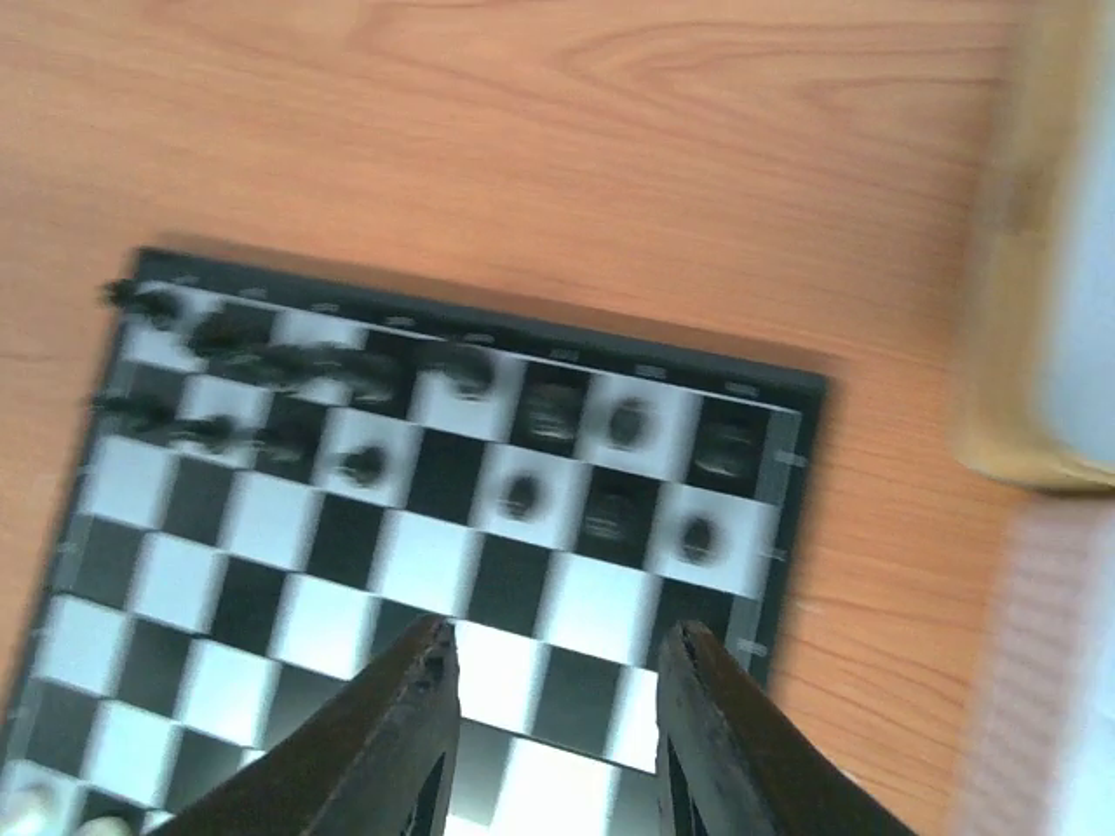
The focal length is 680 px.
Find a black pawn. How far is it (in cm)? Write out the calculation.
Position in the image: (520, 497)
Edges: (512, 518), (531, 474)
Span in the image = √((531 - 512)² + (518 - 474)²) = 48 px
Real span ≈ 1.6 cm
Depth = focal length · real span / span in the image = 680 · 1.6 / 48 = 22.7 cm
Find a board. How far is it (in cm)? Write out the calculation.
Position in the image: (227, 582)
Edges: (59, 532), (769, 669)
Span in the image = √((769 - 59)² + (669 - 532)²) = 723 px
Real span ≈ 27.3 cm
Depth = focal length · real span / span in the image = 680 · 27.3 / 723 = 25.7 cm
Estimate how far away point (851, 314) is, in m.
0.246
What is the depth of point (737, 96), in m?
0.263
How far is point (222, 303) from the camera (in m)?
0.269
